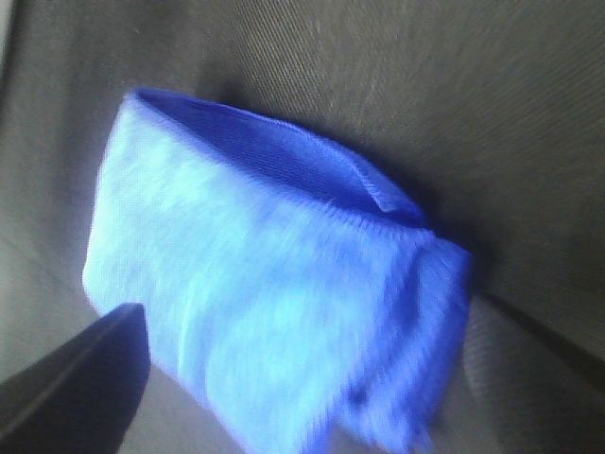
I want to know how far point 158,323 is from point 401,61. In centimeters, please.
15.6cm.
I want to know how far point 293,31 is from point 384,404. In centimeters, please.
15.3cm.
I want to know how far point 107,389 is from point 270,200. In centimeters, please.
10.5cm.
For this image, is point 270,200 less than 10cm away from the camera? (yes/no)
No.
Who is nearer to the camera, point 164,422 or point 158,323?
Point 158,323.
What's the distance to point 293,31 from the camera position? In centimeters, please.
20.5cm.
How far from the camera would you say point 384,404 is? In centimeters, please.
16.6cm.
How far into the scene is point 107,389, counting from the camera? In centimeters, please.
9.7cm.
